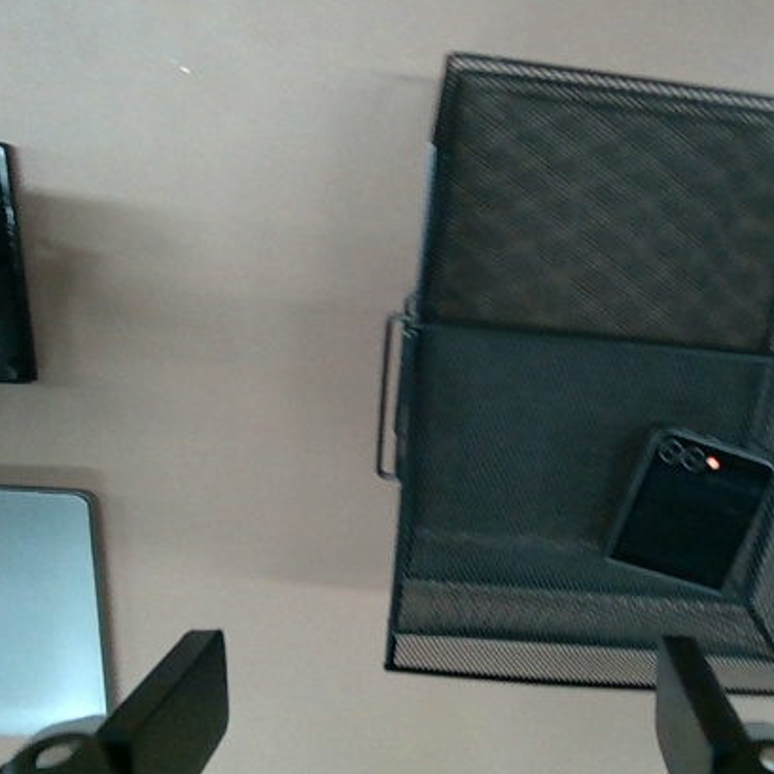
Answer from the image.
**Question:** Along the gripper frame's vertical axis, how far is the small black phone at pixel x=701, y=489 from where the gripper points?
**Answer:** The up/down move of the end effector in its own frame that lines it up with the small black phone at pixel x=701, y=489 is 22 mm down.

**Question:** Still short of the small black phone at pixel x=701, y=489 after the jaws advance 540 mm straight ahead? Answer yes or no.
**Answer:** no

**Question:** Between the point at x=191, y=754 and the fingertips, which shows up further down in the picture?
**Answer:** The point at x=191, y=754 is further down in the picture.

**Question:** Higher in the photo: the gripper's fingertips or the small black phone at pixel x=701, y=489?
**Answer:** The small black phone at pixel x=701, y=489 is higher in the photo.

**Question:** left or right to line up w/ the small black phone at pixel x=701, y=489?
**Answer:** In this image, the small black phone at pixel x=701, y=489 sits on the gripper's right.

